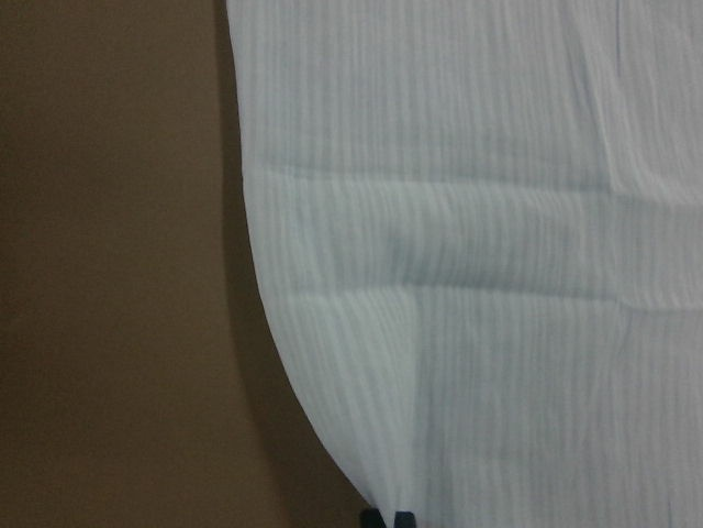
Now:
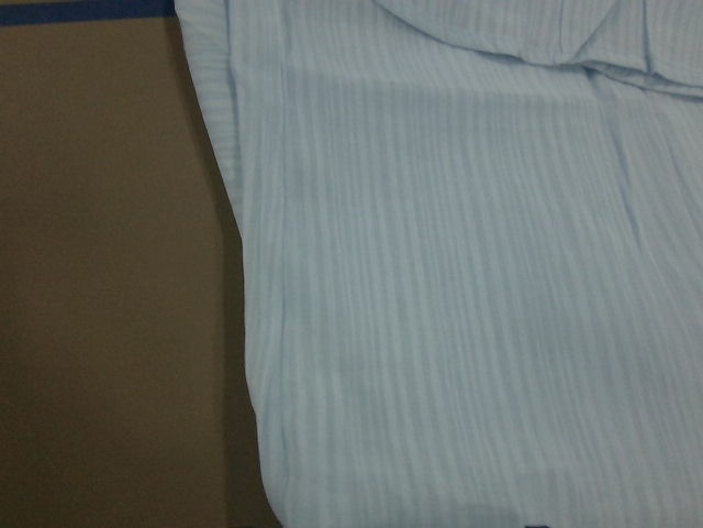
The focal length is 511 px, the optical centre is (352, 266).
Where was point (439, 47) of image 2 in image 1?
out of view
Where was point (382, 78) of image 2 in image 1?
out of view
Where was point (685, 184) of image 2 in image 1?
out of view
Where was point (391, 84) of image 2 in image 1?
out of view
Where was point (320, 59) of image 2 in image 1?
out of view
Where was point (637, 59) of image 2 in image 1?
out of view
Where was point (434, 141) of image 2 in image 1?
out of view
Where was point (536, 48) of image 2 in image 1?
out of view
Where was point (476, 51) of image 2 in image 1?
out of view
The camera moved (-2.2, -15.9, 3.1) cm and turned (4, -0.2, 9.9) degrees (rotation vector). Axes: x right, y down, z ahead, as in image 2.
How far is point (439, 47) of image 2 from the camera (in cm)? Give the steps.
Same point in image 1: out of view, so can't triangulate
Estimated depth: about 21.9 cm
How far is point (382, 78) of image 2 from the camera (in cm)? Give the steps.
Same point in image 1: out of view, so can't triangulate
Estimated depth: about 21.1 cm
